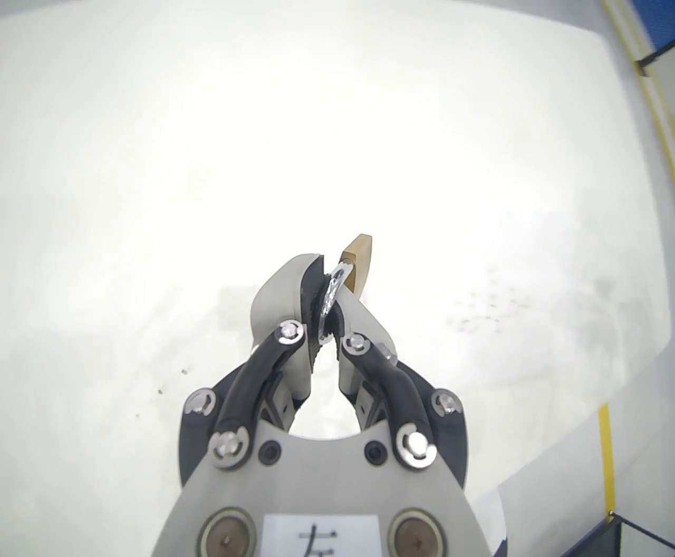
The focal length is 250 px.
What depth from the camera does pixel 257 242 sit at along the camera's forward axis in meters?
0.218

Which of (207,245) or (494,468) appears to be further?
(494,468)

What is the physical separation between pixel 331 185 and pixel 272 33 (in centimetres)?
15.8

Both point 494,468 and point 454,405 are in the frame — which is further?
point 494,468

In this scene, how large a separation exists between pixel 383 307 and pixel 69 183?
0.282 meters

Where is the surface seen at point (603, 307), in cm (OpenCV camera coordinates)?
(39.4, 4.1, 33.4)

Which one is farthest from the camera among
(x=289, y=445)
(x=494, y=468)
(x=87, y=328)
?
(x=494, y=468)

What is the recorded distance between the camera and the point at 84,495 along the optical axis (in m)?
0.178

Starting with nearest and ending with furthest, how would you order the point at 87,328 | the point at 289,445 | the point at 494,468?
1. the point at 289,445
2. the point at 87,328
3. the point at 494,468

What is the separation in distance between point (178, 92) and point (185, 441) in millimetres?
264

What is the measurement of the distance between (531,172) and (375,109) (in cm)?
21.6

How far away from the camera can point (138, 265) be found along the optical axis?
0.638ft

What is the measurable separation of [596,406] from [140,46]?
2.271 feet

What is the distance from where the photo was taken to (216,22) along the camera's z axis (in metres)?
0.216

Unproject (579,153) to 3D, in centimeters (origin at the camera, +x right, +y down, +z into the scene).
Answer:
(35.8, -17.9, 33.1)

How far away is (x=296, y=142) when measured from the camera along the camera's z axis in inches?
9.05

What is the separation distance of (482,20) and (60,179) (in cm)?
50.0

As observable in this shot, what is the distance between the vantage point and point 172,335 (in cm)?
19.9

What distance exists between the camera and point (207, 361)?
0.206 metres

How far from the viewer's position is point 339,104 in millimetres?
242

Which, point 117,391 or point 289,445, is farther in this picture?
point 117,391

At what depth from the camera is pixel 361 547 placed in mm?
44

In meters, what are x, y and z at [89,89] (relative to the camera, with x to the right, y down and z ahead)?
(-0.197, -0.156, 0.188)
